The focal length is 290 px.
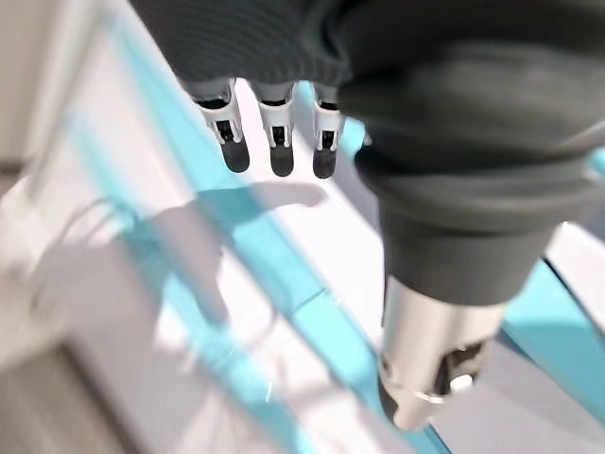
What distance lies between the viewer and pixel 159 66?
195mm

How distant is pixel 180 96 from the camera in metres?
0.195

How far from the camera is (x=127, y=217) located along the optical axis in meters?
0.256

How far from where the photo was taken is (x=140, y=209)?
245 mm
